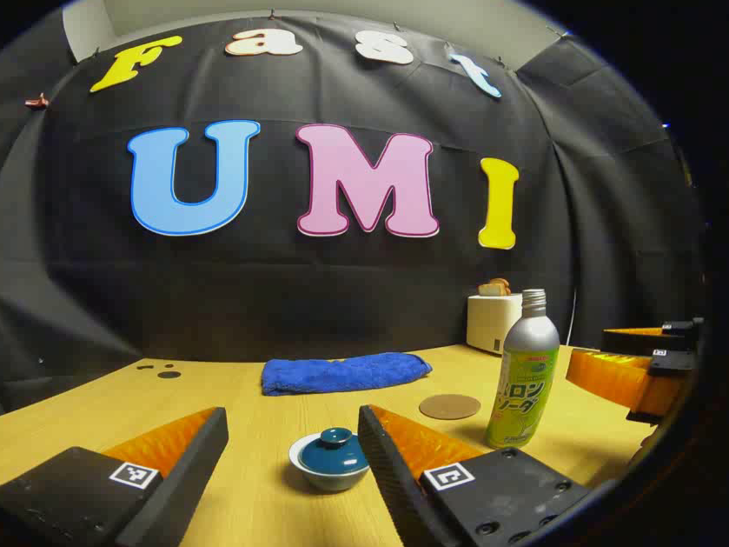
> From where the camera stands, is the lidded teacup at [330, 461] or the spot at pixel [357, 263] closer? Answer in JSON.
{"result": "lidded teacup at [330, 461]"}
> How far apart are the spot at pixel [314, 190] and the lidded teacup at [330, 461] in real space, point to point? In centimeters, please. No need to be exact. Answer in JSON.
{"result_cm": 59}
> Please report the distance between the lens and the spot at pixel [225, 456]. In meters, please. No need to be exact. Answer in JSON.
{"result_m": 0.22}
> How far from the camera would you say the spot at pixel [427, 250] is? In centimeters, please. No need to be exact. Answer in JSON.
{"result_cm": 73}
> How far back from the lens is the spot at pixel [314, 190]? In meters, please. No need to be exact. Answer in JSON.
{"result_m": 0.61}
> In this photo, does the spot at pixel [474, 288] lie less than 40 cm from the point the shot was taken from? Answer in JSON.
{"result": false}
